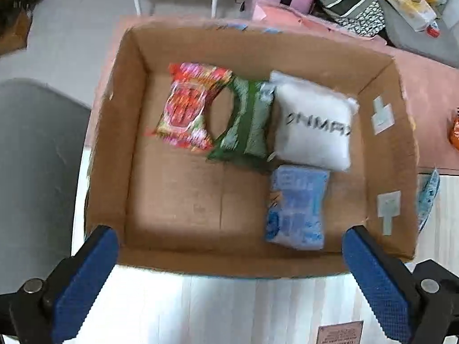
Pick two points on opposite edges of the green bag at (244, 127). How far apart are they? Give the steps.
Real span ≈ 11.0 cm
Edge pixels: (237, 164), (254, 81)
Span in the image = √((254 − 237)² + (164 − 81)²) = 85 px
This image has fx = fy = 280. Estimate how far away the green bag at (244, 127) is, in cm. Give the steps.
Distance from the camera = focal length × real span ÷ span in the image = 280 × 11.0 ÷ 85 = 36.2 cm
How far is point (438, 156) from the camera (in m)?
0.396
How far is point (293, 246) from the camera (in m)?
0.307
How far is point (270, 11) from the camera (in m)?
0.912
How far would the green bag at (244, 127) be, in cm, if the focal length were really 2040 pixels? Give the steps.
Distance from the camera = focal length × real span ÷ span in the image = 2040 × 11.0 ÷ 85 = 264.0 cm
